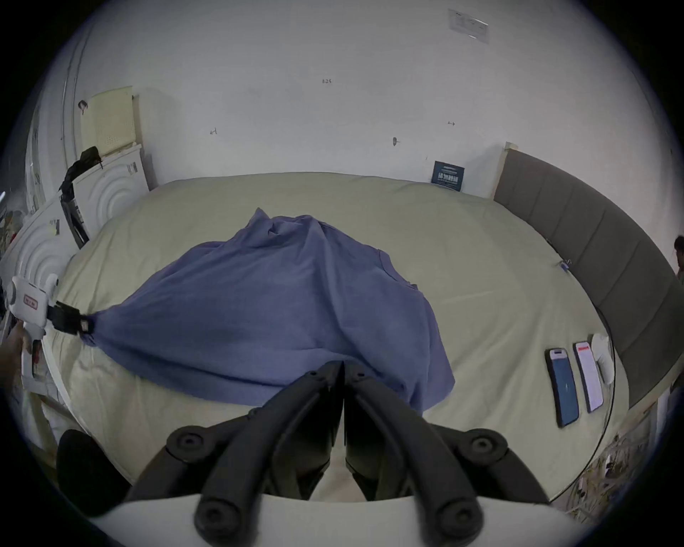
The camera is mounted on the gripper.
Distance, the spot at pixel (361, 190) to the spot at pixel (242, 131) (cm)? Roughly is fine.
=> 75 cm
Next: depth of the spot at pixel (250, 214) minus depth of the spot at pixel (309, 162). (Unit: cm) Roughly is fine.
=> -41 cm
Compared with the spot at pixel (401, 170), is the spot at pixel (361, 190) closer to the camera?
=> yes
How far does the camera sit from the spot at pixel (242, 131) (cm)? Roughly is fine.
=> 80 cm
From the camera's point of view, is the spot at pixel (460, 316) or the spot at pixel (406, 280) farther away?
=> the spot at pixel (406, 280)
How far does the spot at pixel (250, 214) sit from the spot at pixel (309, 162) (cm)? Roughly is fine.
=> 58 cm
